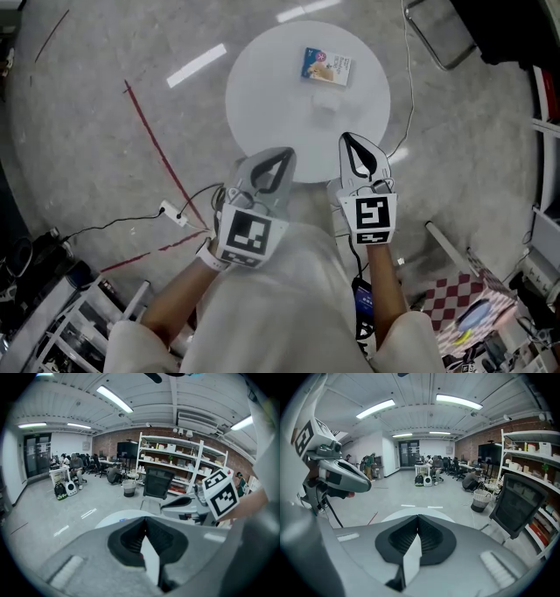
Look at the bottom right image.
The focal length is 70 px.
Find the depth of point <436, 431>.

305 centimeters

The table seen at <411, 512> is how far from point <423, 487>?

194 centimeters

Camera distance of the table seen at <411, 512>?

45 centimeters

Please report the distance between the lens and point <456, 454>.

435 centimeters

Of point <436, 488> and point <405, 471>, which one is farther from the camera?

point <405, 471>

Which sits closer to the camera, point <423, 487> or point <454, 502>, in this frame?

point <454, 502>

